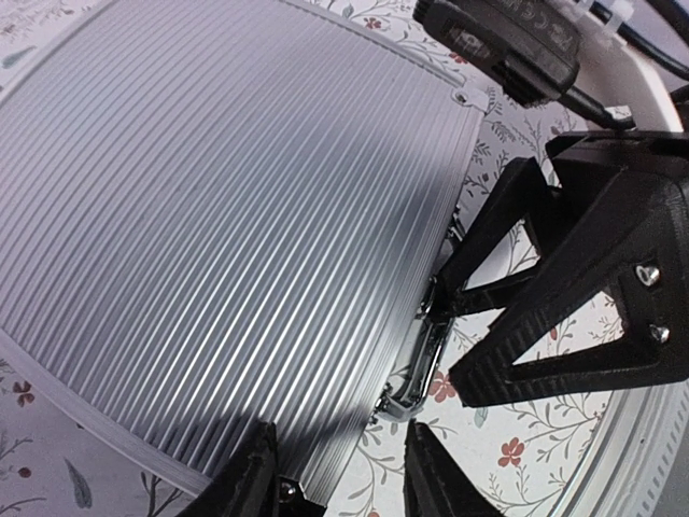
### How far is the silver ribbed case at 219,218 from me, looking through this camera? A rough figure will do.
Around 11 cm.

